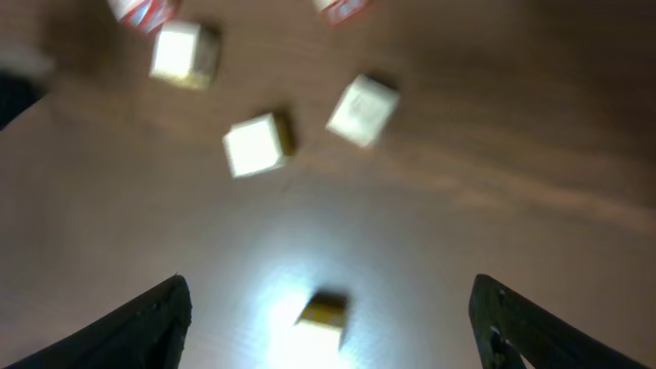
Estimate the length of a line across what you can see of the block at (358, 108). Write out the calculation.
Actual size ≈ 3.2 cm
Opposite edges: (340, 99), (385, 123)
Apparent size = sqrt((385 - 340)^2 + (123 - 99)^2) = 51 px
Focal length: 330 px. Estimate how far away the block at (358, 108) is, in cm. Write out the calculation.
Distance = focal length * actual size / apparent size = 330 * 3.2 / 51 = 20.7 cm
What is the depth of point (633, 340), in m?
0.207
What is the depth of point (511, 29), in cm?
21.6
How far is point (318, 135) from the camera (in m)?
0.240
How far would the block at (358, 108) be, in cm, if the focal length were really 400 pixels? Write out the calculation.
Distance = focal length * actual size / apparent size = 400 * 3.2 / 51 = 25.1 cm
